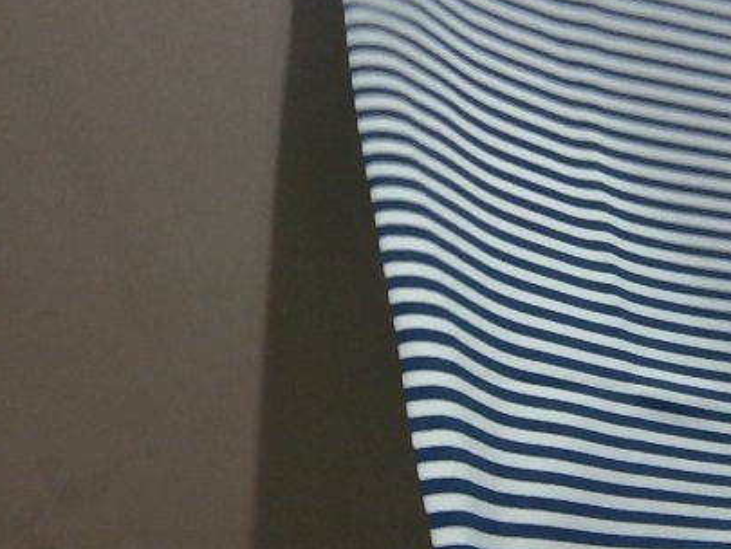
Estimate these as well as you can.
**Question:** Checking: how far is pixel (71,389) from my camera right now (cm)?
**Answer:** 26.8

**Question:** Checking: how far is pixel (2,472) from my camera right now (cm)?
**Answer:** 26.0

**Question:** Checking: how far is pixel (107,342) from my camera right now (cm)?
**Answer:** 27.2

